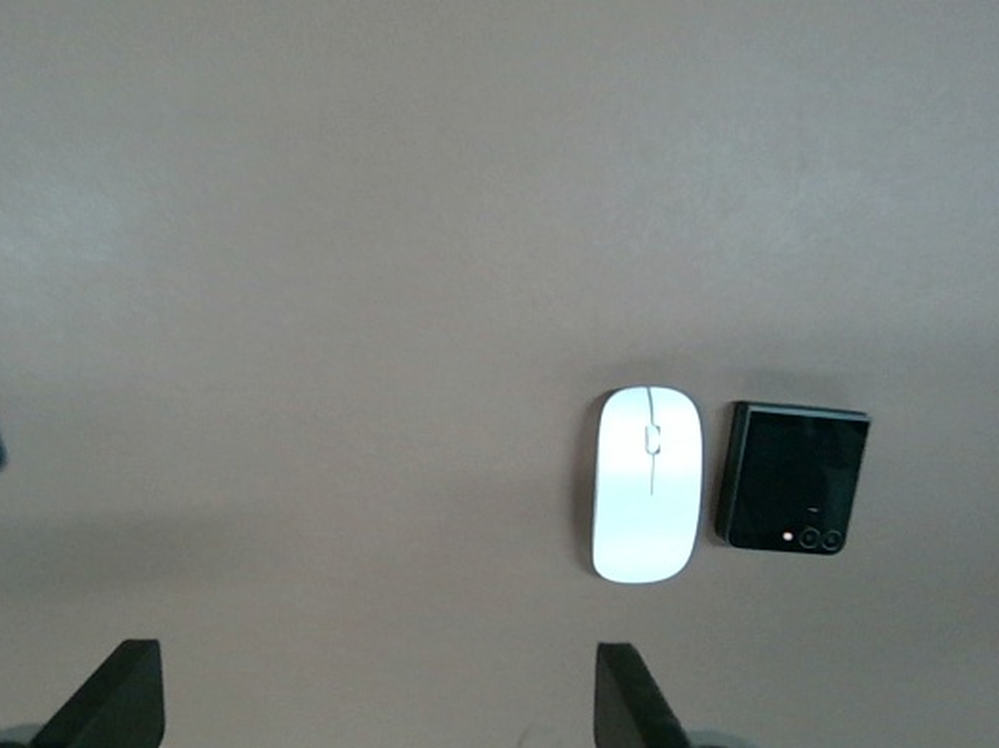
Input: Panning which way, left or right, would carry the phone out of view before it ever reaches the centre?
Output: left
Input: Turn this photo upside down. Is the mouse then to the right or left of the gripper?
Output: left
Input: For the slowest grab of the phone, should the gripper parked at the right or left edge of the picture be used?
Output: left
